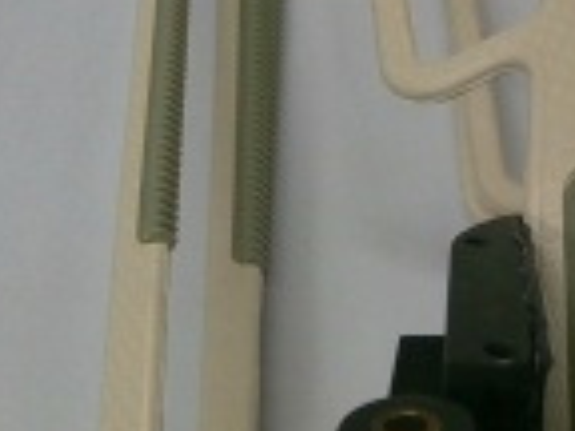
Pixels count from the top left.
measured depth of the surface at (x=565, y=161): 10.0 centimetres
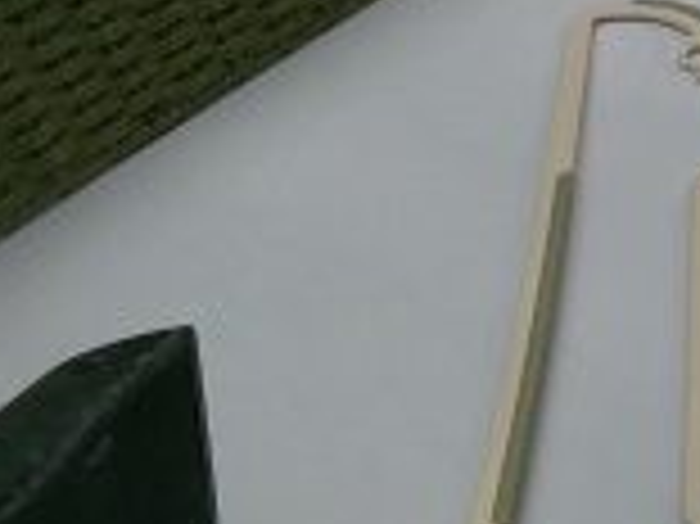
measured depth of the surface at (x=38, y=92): 44.4 centimetres
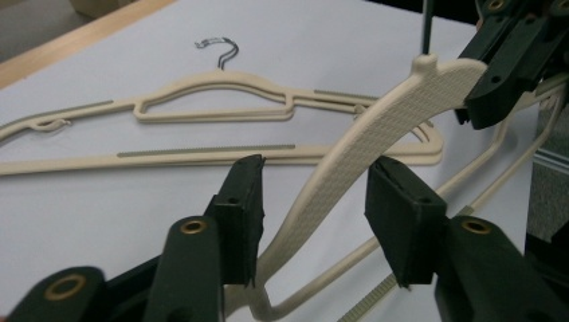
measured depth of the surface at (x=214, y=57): 35.4 centimetres
